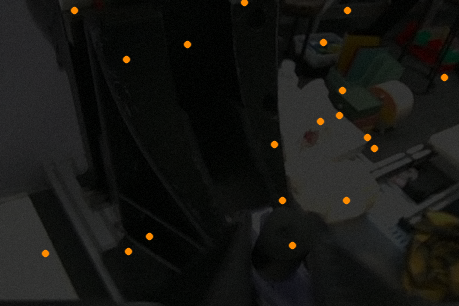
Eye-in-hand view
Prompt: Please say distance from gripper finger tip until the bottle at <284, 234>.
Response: about 1.0 in

